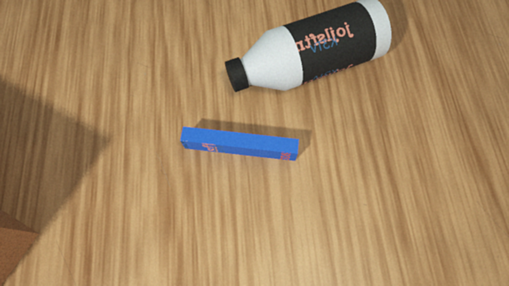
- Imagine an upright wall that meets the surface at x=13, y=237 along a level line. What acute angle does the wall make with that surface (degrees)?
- 0 deg.
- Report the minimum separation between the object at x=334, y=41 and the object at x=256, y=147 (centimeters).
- 3.9 centimetres.
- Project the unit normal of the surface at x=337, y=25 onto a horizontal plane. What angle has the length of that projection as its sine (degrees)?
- 5 deg.
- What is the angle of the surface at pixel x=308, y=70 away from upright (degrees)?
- 23 deg.
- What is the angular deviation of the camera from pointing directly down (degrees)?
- 20 deg.
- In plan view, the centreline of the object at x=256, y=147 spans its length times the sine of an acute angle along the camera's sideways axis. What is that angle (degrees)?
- 81 deg.
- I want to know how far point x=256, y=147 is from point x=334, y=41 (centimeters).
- 11.6 centimetres.
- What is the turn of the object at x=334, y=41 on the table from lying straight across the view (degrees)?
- 21 deg.
